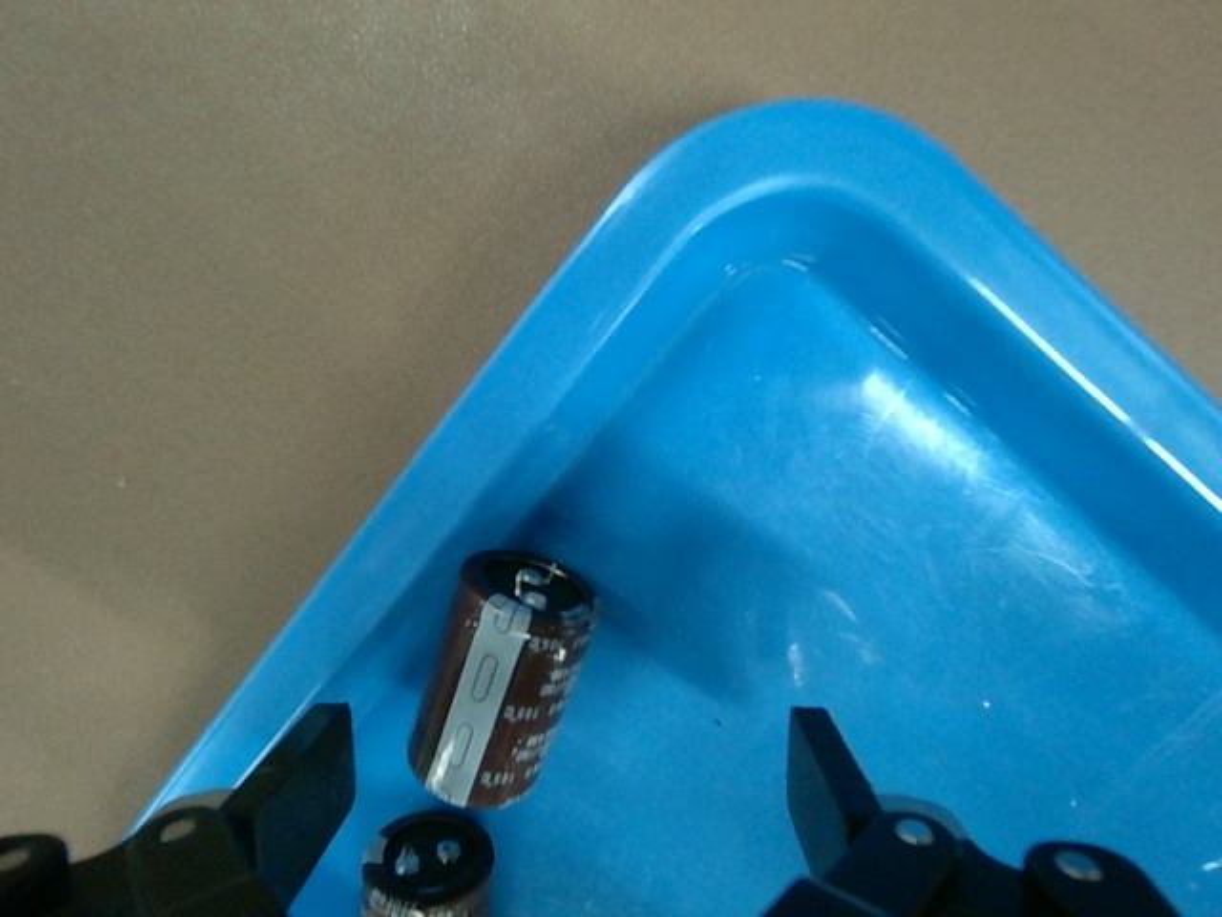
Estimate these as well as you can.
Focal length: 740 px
Taking its longest dimension, the brown capacitor at <503, 679> measures about 5.3 centimeters.
The estimated width of the brown capacitor at <503, 679> is 2.7 centimeters.
Going straight from the black capacitor at <428, 872> to the brown capacitor at <503, 679> covers 6.2 centimeters.
